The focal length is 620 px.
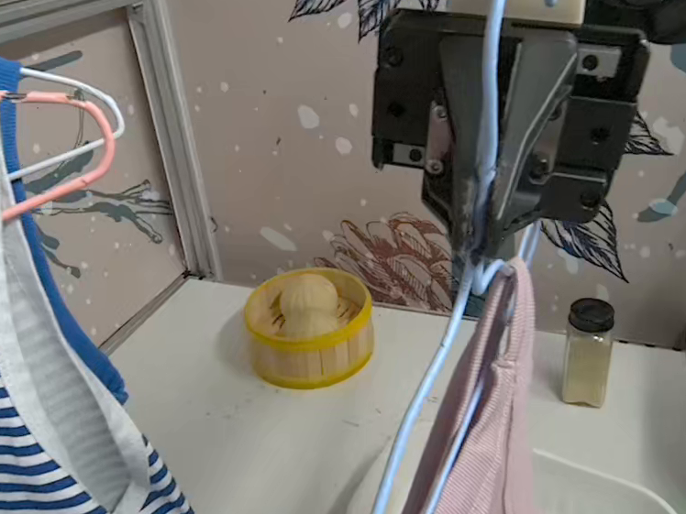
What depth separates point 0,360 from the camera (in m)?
0.258

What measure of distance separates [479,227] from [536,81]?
0.201 feet

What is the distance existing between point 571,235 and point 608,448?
0.276 meters

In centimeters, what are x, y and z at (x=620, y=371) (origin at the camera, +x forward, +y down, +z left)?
(72.5, 12.5, -31.9)

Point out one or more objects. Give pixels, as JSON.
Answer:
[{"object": "hanger", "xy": [396, 453]}]

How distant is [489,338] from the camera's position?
0.686 ft

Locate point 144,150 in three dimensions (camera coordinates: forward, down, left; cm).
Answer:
(95.3, -15.3, 30.9)

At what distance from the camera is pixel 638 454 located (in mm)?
618

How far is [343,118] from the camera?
84.7 centimetres

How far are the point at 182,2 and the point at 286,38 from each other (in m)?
0.159

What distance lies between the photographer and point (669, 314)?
31.80 inches

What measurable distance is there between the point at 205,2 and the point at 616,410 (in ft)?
2.286

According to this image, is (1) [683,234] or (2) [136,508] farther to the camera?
(1) [683,234]

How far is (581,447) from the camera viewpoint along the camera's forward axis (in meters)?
0.629

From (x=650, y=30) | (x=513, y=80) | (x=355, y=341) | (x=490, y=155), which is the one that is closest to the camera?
(x=490, y=155)

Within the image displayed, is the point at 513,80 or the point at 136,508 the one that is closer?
the point at 513,80

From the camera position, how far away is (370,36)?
2.573 feet

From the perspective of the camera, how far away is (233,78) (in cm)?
88.1
